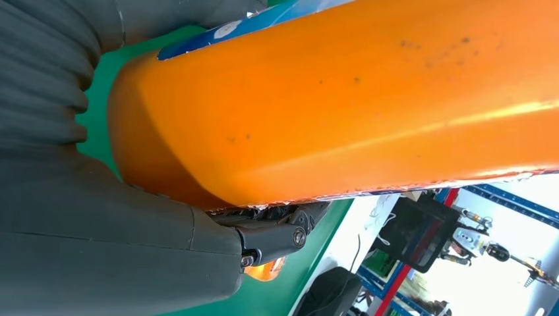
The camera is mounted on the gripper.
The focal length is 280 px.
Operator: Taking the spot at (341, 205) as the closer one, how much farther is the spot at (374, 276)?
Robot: ~1.787 m
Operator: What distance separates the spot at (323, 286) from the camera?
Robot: ~0.885 m
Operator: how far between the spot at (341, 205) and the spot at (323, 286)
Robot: ~0.302 m
